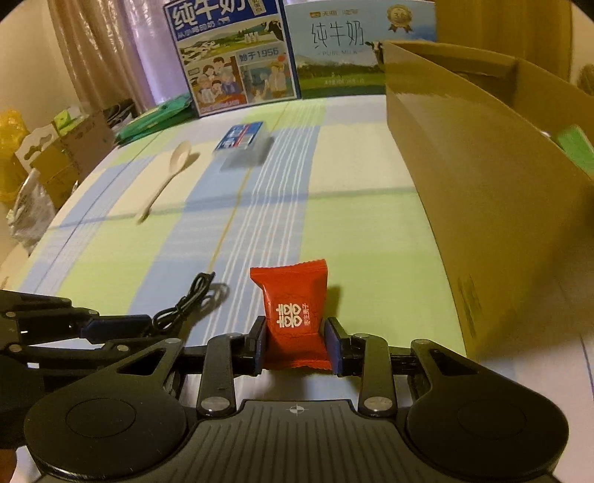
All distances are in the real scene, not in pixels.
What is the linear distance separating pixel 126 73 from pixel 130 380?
177.0 centimetres

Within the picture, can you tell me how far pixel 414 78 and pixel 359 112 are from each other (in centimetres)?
23.8

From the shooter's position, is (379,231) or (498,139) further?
(379,231)

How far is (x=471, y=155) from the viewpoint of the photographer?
115mm

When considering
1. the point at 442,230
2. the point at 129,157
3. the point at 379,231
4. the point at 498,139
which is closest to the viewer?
the point at 498,139

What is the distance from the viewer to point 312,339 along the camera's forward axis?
12.8 centimetres

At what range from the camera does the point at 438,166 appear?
0.171 meters

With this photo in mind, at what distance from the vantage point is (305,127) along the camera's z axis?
0.386 metres

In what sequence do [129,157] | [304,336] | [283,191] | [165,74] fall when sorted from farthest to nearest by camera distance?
1. [165,74]
2. [129,157]
3. [283,191]
4. [304,336]

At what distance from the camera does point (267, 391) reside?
0.499ft

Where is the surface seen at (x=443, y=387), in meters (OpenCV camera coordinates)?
(0.037, 0.033, 0.057)

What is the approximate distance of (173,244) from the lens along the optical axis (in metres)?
0.261

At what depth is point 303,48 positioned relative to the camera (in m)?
0.400

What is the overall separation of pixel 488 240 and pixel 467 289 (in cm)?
4.1

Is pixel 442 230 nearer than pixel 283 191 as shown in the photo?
Yes

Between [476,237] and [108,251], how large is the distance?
0.354 m

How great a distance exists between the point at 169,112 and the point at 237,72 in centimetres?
17.4

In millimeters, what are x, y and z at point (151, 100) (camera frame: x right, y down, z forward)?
(-841, -914, 1275)

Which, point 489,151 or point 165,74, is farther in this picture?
point 165,74

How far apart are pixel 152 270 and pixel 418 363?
0.798 ft

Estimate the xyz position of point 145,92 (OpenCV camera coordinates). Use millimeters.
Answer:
(-866, -949, 1226)

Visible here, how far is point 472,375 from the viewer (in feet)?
0.194

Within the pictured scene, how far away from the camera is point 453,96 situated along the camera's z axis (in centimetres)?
11.8
